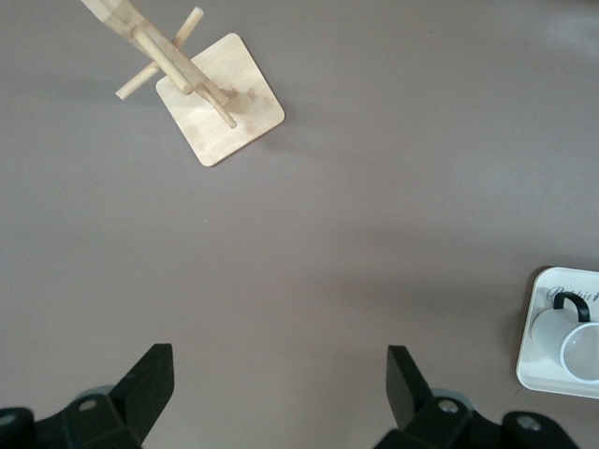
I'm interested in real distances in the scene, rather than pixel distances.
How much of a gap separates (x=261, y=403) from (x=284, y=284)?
0.23m

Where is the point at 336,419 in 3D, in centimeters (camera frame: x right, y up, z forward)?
(6.2, -34.9, 65.8)

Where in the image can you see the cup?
[577, 341]

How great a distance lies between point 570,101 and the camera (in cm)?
57.7

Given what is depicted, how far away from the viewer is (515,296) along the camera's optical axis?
0.62 meters

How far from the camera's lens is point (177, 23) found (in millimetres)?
588

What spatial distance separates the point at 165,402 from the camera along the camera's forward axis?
14.4 centimetres

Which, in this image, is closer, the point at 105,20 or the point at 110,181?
the point at 105,20

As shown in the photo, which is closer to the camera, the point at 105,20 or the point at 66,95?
the point at 105,20

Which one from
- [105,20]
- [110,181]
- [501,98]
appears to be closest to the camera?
[105,20]

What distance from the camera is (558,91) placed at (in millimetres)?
576

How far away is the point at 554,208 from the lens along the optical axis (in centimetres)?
59.9

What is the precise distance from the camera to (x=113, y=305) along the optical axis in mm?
649

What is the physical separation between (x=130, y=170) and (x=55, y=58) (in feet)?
0.72

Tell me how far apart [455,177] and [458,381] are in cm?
36.0

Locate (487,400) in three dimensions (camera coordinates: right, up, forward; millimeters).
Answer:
(330, -308, 642)

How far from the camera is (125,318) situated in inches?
25.64

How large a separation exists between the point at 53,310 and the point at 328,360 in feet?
1.67
